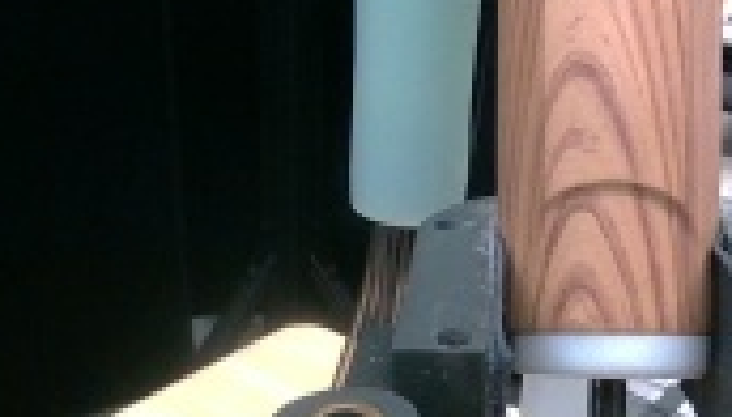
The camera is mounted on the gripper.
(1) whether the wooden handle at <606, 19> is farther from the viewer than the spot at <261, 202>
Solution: no
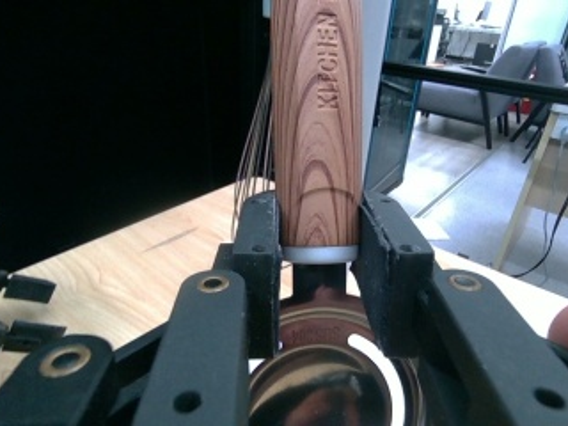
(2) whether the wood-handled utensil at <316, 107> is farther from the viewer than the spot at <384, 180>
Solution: no
